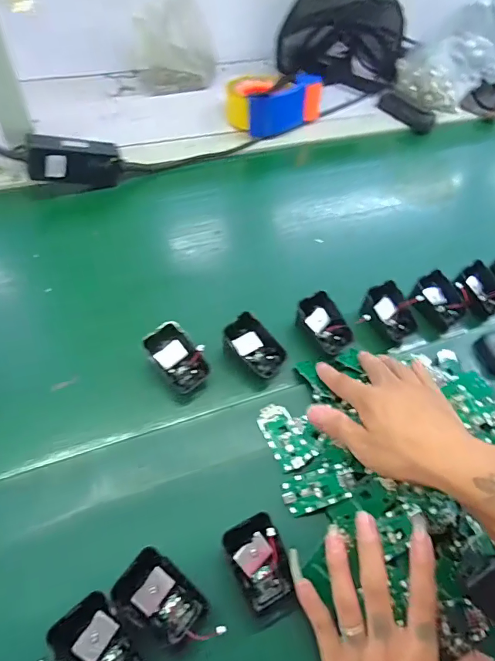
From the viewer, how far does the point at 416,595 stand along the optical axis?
1.027ft

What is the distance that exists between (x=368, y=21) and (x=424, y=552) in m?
0.907

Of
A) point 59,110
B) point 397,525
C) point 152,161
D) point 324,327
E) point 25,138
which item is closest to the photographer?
point 397,525

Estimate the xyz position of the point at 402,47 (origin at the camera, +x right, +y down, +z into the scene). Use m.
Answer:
(0.314, -0.575, 0.875)

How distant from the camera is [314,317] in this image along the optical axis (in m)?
0.489

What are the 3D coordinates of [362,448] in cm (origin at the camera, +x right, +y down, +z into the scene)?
(9.7, 9.9, 36.1)

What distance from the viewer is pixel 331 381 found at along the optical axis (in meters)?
0.424

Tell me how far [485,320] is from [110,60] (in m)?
0.965

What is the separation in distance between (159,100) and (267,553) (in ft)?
2.378

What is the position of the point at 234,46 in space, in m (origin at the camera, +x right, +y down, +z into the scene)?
(-0.033, -0.740, 1.123)

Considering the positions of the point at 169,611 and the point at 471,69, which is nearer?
the point at 169,611

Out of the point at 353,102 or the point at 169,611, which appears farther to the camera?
the point at 353,102

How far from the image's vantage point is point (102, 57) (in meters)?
0.980

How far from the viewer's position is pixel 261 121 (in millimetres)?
692

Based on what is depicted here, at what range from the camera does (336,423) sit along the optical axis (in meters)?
0.379

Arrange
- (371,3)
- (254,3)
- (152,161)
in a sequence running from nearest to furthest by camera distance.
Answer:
(152,161)
(371,3)
(254,3)

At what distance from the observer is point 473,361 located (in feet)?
1.659

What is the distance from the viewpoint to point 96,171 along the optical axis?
0.595 m

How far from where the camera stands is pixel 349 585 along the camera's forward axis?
1.035ft

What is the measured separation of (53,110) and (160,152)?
23.7 cm

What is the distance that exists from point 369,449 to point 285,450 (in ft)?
0.281

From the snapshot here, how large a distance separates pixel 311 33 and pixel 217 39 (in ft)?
1.125

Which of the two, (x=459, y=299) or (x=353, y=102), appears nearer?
(x=459, y=299)
